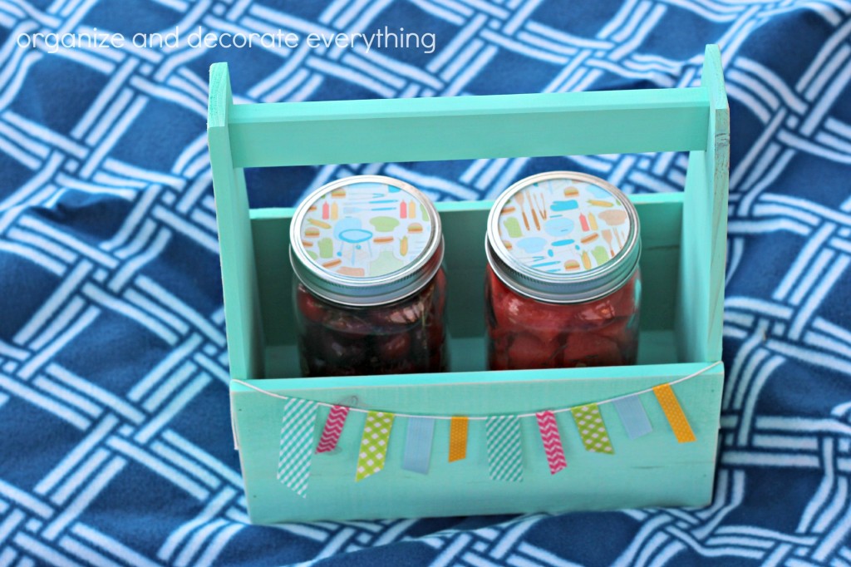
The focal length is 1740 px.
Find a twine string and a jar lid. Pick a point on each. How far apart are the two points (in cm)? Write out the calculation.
Twine string: at (484, 418), depth ≈ 103.0 cm
Jar lid: at (563, 238), depth ≈ 103.2 cm
Gap in the image plane ≈ 11.7 cm
Depth gap = 103.2 - 103.0 = 0.2 cm
Distance = √(gap in the image plane² + depth gap²) = √(11.7² + 0.2²) = 11.7 cm
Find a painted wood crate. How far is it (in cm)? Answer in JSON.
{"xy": [467, 382], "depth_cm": 101.2}
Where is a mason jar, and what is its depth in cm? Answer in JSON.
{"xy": [367, 279], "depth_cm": 100.9}
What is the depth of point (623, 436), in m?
1.043
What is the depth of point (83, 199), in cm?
125.3
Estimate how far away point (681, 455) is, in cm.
105.6
